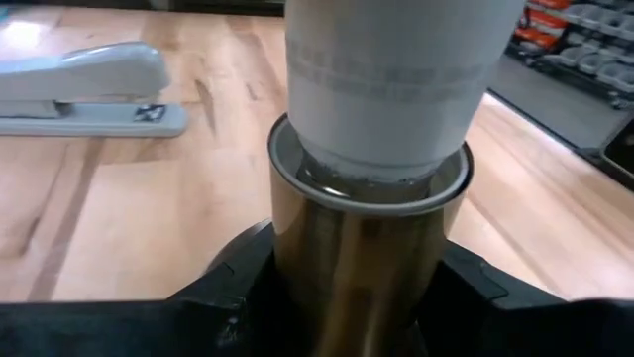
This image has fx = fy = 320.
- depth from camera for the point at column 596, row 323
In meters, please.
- 0.039 meters.
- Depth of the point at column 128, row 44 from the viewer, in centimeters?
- 18.2 centimeters.
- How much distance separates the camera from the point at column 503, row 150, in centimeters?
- 24.8 centimeters.
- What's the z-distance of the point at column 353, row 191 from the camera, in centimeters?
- 5.8 centimeters.
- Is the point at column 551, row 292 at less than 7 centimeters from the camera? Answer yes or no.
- No.
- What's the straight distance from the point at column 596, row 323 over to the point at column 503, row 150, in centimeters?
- 23.9 centimeters.
